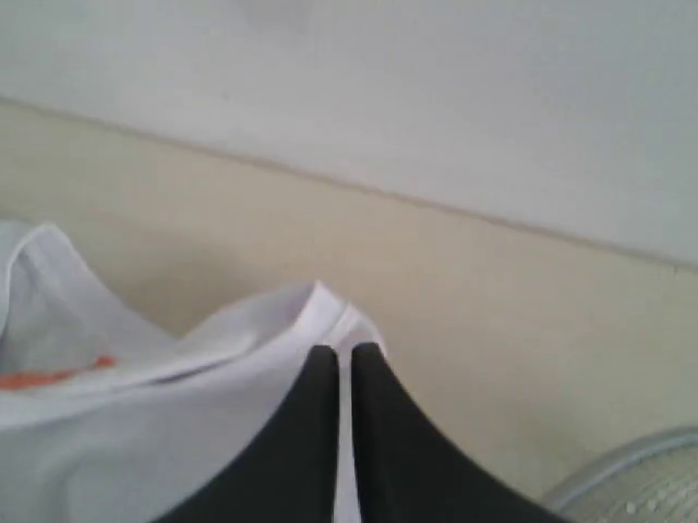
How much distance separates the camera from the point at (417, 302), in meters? Estimated at 0.269 meters.
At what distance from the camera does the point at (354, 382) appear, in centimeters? Roughly 9.6 centimeters from the viewpoint.
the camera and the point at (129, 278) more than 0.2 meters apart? Yes
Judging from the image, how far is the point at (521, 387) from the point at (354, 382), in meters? ~0.185 meters
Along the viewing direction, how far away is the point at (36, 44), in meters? The camera is 0.272 meters from the point at (36, 44).
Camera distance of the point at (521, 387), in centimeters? It's about 25.7 centimeters away.
